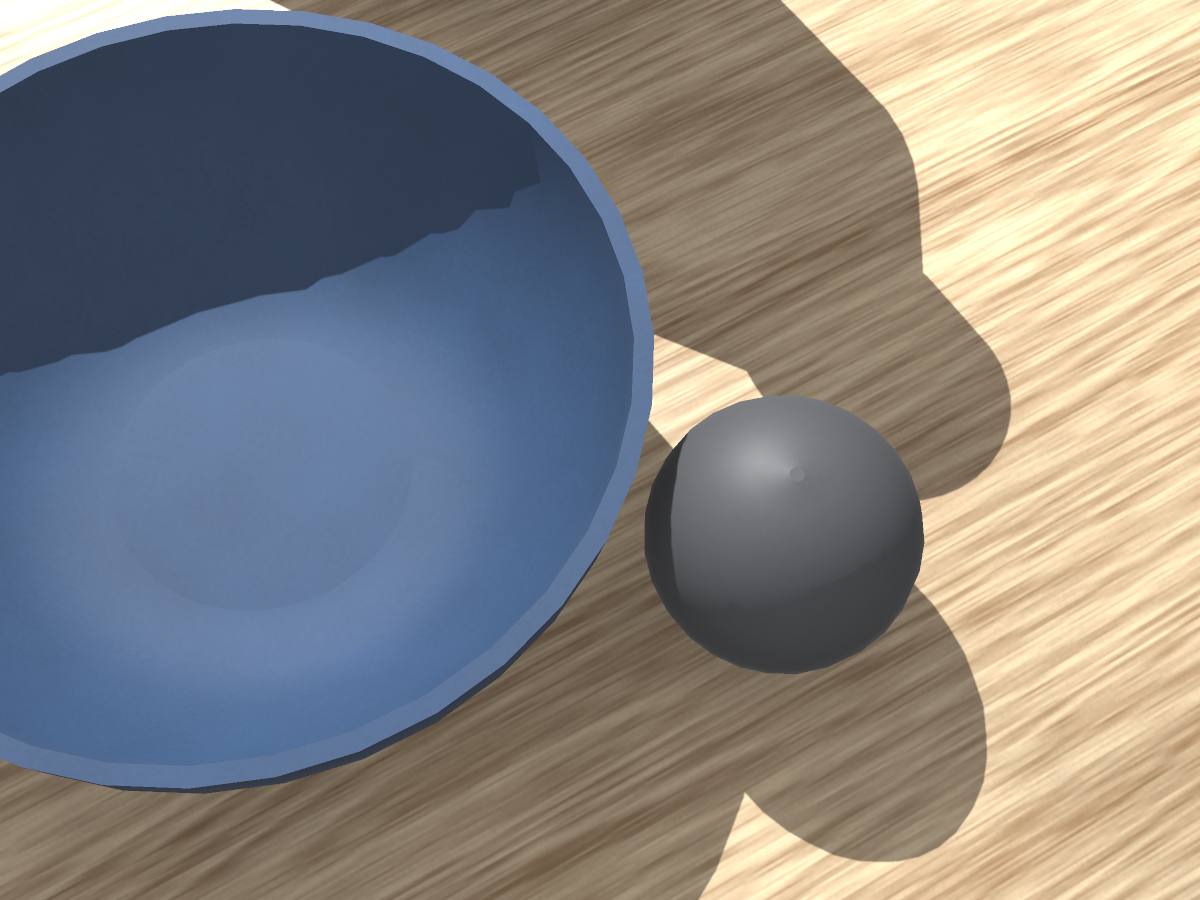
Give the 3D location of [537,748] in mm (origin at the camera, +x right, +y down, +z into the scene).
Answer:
(-10, 47, 271)

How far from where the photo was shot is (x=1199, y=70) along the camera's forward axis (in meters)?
0.330

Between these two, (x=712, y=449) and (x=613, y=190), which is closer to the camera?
(x=712, y=449)

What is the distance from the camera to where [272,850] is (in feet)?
0.867

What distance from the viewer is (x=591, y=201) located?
0.868 ft

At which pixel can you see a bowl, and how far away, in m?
(292, 394), 0.295 m

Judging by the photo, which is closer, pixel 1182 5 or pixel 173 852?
pixel 173 852

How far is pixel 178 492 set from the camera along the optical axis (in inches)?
11.28

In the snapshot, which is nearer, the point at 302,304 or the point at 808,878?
the point at 808,878

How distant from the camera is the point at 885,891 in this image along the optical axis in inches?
10.30

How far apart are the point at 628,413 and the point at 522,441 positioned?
3.8 cm

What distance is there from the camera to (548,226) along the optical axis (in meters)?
0.280

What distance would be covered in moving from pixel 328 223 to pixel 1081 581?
5.60 inches

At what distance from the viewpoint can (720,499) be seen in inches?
9.71

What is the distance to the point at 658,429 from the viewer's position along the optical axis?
0.296 m

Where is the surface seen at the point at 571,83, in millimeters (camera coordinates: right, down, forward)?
(-5, -70, 329)

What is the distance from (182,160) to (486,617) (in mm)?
99

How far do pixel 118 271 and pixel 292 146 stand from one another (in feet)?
0.122
